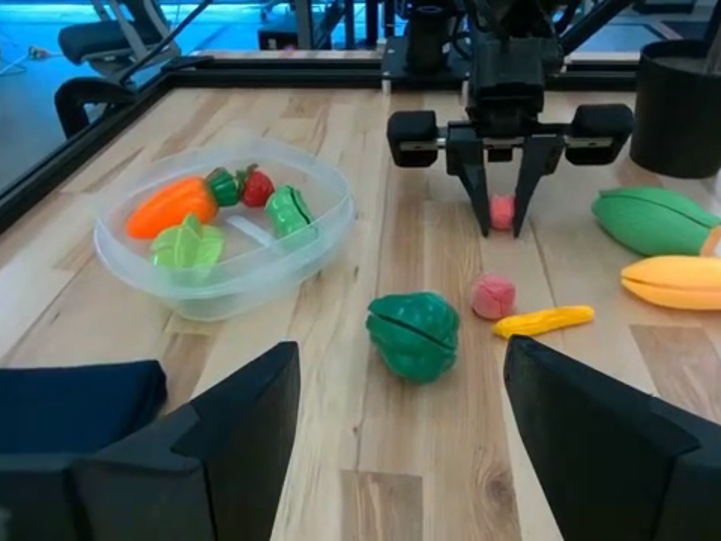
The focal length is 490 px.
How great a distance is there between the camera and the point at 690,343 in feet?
0.980

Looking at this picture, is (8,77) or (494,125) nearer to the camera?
(494,125)

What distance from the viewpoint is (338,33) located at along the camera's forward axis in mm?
3154

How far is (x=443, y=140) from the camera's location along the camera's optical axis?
40.5cm

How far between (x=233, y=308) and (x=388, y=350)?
11.0cm

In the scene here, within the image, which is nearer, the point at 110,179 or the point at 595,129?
the point at 595,129

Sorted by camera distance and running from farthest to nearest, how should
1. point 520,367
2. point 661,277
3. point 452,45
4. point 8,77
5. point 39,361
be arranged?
1. point 8,77
2. point 452,45
3. point 661,277
4. point 39,361
5. point 520,367

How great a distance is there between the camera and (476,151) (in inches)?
15.14

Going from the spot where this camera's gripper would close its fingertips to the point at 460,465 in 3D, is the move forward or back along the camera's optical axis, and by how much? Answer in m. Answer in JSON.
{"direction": "forward", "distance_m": 0.130}

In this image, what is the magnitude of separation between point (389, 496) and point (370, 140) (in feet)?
1.317

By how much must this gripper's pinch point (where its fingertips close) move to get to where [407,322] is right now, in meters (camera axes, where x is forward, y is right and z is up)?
(0.153, 0.017, -0.008)

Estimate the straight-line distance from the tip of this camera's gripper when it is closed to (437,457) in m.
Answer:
0.155

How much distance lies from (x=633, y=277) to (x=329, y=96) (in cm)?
45.7

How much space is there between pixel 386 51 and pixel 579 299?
1.748 feet

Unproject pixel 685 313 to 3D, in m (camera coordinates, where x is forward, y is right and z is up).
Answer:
(0.319, 0.213, -0.028)

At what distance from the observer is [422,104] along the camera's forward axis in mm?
624

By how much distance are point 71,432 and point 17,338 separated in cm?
11.8

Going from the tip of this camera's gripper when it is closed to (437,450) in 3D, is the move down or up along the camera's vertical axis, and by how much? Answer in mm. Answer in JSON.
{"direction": "down", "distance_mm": 71}

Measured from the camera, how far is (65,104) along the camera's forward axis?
589 millimetres

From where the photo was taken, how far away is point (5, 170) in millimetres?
2301

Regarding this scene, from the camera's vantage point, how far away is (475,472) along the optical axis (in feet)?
0.775

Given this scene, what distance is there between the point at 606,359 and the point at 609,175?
0.829 feet

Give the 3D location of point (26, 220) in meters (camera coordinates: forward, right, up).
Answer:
(0.423, -0.295, 0.044)

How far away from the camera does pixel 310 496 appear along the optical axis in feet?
0.746

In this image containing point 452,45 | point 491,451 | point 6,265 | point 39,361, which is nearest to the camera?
point 491,451

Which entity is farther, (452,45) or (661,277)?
(452,45)

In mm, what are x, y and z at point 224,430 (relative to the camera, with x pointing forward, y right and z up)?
(65, -18, -22)
